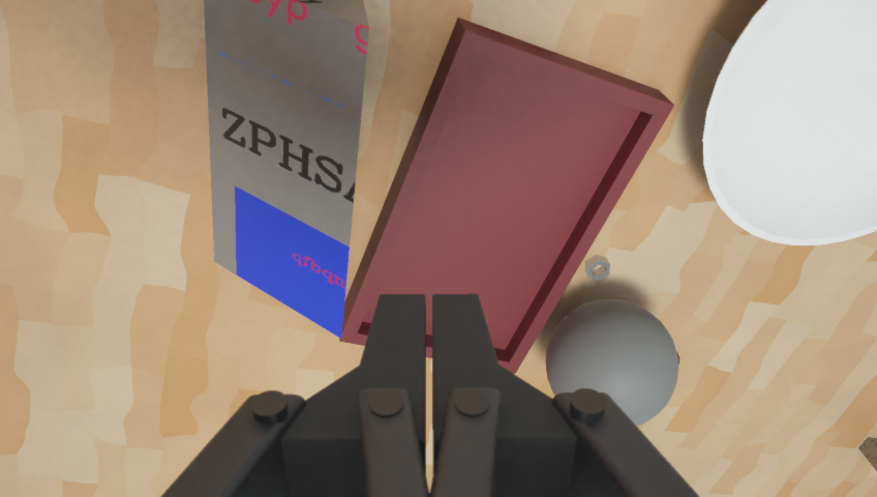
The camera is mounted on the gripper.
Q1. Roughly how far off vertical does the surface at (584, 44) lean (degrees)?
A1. 90 degrees

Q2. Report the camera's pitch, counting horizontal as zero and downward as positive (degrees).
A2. 54 degrees

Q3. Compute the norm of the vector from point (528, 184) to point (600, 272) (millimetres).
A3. 62 mm

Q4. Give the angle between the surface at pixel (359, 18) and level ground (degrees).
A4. 90 degrees

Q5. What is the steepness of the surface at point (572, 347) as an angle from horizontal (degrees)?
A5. 78 degrees

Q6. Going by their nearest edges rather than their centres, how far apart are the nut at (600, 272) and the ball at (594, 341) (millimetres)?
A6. 9 mm

